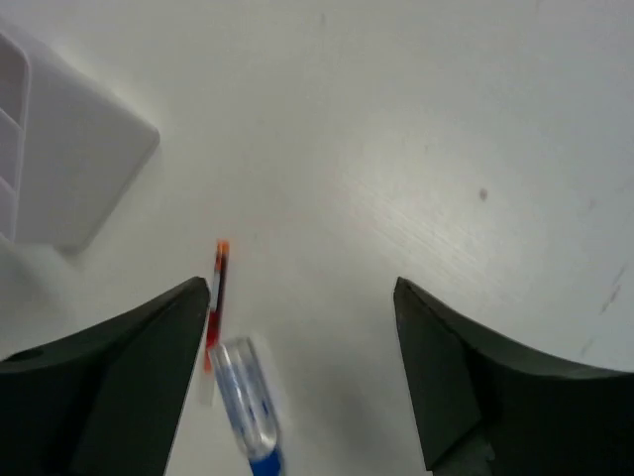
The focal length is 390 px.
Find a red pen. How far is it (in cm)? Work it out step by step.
Position in the image: (223, 245)
Endpoints: (208, 373), (223, 240)
Span in the image = sqrt((223 - 208)^2 + (373 - 240)^2) = 134 px
Physical span: about 11.7 cm
Depth = focal length * physical span / span in the image = 390 * 11.7 / 134 = 34.1 cm
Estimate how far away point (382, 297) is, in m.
0.305
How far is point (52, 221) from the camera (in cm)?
33.1
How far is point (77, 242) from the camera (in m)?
0.370
